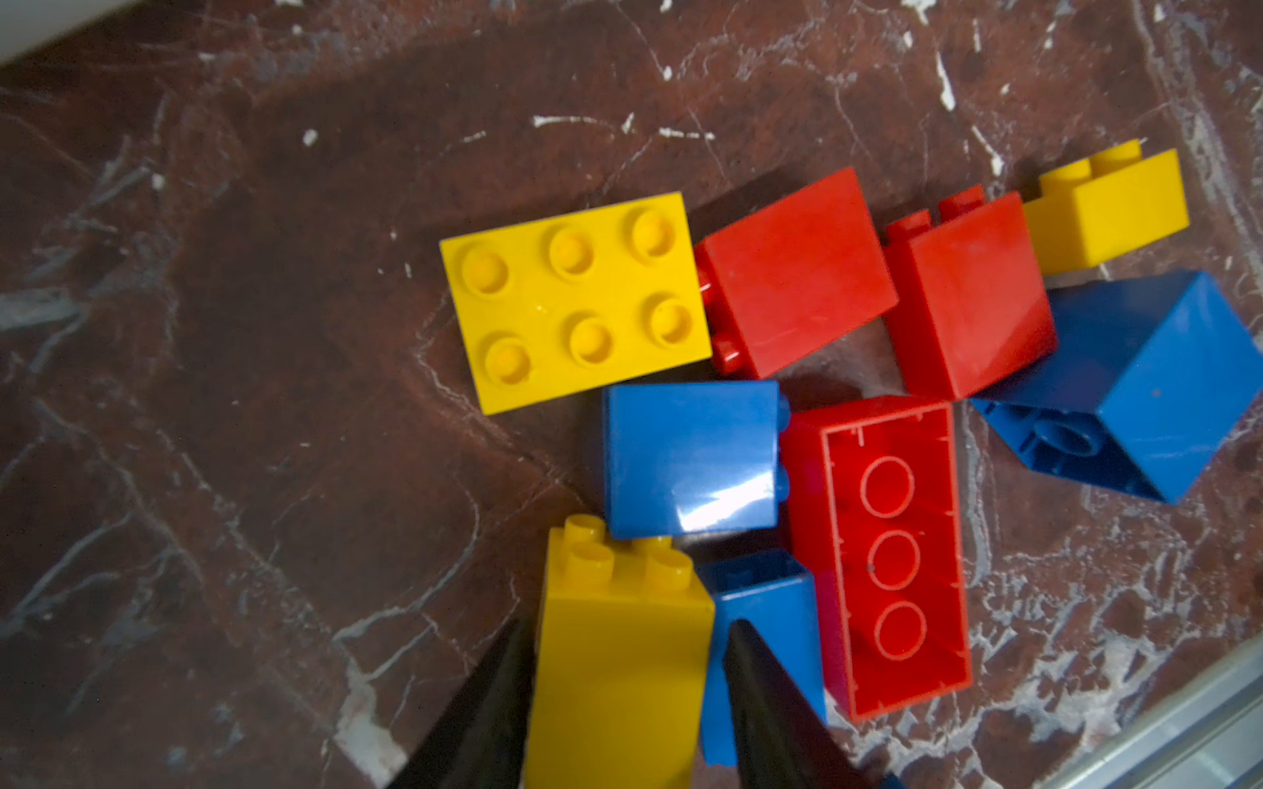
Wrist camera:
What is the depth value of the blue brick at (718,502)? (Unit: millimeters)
About 99 millimeters
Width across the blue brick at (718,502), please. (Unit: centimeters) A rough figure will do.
About 4 centimeters
